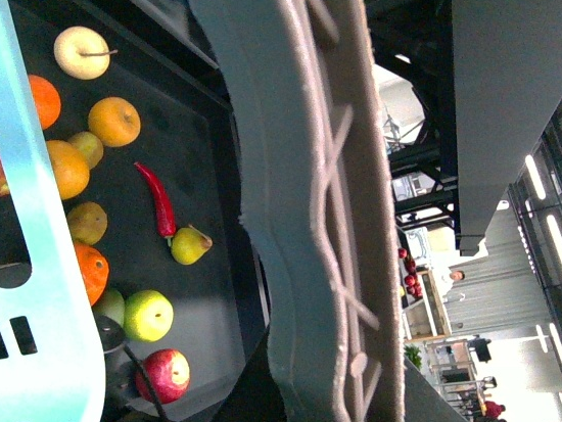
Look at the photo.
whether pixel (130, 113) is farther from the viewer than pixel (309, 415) yes
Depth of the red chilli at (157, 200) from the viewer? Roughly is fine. 76 cm
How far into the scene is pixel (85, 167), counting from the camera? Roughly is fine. 56 cm
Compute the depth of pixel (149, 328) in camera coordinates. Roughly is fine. 60 cm
